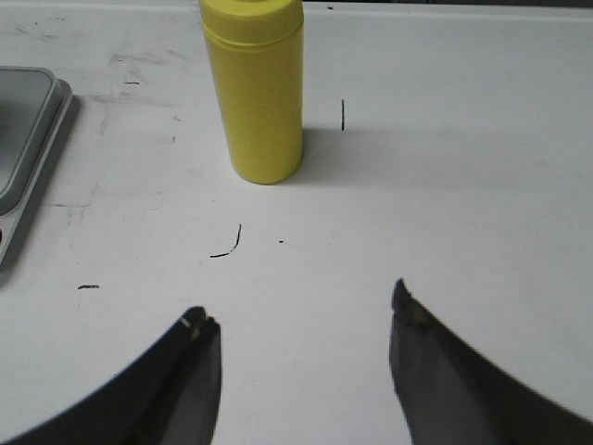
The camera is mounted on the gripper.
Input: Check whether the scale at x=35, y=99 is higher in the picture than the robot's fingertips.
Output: yes
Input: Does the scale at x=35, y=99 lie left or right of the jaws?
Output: left
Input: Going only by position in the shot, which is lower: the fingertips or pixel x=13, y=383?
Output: pixel x=13, y=383
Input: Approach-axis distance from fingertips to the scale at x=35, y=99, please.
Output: 11.6 in
